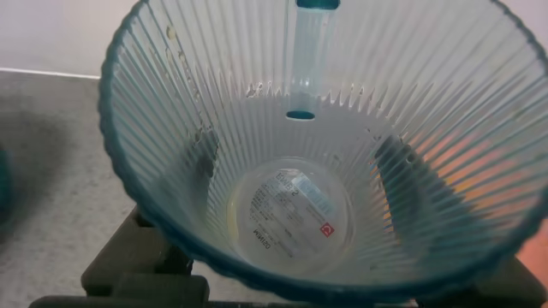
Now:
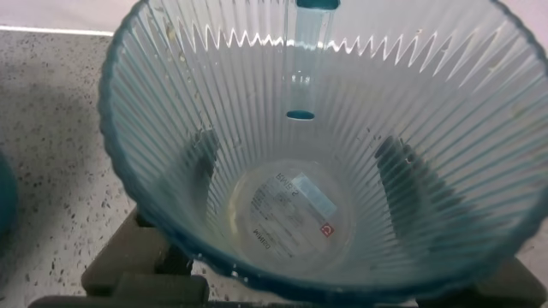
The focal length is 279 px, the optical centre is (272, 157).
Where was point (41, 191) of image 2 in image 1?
[28, 185]
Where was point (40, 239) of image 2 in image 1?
[28, 214]
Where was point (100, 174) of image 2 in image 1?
[71, 174]
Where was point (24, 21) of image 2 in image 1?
[12, 66]
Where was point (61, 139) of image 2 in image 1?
[42, 151]
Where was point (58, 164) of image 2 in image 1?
[40, 168]
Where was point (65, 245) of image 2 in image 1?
[46, 218]
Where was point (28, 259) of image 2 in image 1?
[20, 227]
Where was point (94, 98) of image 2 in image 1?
[67, 123]
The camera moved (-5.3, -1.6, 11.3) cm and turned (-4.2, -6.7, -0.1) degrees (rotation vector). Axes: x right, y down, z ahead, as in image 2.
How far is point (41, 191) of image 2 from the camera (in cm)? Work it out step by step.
Same point in image 1: (28, 185)
Lens distortion: small
Without the rotation = (28, 185) rotated by (4.2, 6.7, 0.1) degrees = (81, 163)
Parallax in x = 81 − 41 = 40 px
Pixels from centre = 81 − 272 = -191 px
Depth = (focal length × move right − pixels from centre × move ahead) ÷ parallax = (279 × (-5.3) − (-191) × 11.3) ÷ 40 = (-1478.7 − (-2158.3)) ÷ 40 = 679.6 ÷ 40 = 17.0 cm
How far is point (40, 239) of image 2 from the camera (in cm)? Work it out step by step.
Same point in image 1: (28, 214)
Lens distortion: small
Without the rotation = (28, 214) rotated by (4.2, 6.7, 0.1) degrees = (83, 189)
Parallax in y = 189 − 239 = -50 px
Pixels from centre = 189 − 157 = 32 px
Depth = (focal length × move down − pixels from centre × move ahead) ÷ parallax = (279 × (-1.6) − 32 × 11.3) ÷ (-50) = (-446.4 − 361.6) ÷ (-50) = -808 ÷ (-50) = 16.2 cm
